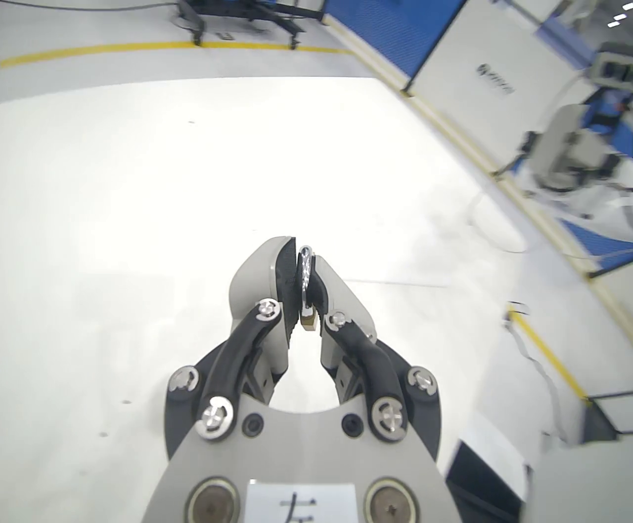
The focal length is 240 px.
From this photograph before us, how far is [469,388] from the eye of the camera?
0.972 feet

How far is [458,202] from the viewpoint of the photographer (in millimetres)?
494

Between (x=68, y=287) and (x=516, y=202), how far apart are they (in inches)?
129.99

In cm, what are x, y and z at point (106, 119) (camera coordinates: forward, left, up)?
(25.1, 22.8, 16.0)

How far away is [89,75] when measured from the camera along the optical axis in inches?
47.56

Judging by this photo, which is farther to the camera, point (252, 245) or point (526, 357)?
point (526, 357)

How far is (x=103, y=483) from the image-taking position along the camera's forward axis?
14.0 cm

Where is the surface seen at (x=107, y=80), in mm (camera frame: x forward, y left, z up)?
(1237, 1143, 1029)

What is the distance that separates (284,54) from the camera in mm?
2079

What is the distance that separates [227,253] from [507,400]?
168.7cm

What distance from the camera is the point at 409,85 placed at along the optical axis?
259.4 centimetres

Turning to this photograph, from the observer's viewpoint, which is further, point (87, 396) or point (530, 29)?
point (530, 29)

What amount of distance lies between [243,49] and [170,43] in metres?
0.570

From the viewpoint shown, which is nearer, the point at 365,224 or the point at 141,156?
the point at 141,156

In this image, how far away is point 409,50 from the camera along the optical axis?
2415 millimetres

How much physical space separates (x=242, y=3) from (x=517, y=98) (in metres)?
2.653

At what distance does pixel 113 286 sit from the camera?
190mm

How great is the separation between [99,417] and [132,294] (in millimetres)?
91

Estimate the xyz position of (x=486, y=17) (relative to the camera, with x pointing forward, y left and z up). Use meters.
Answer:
(1.871, -1.624, 2.204)

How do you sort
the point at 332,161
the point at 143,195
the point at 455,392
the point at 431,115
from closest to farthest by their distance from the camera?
the point at 143,195 → the point at 455,392 → the point at 332,161 → the point at 431,115

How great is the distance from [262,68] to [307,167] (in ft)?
6.872

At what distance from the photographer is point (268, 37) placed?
2.136m

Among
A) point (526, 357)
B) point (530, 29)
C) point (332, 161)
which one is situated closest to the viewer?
point (332, 161)
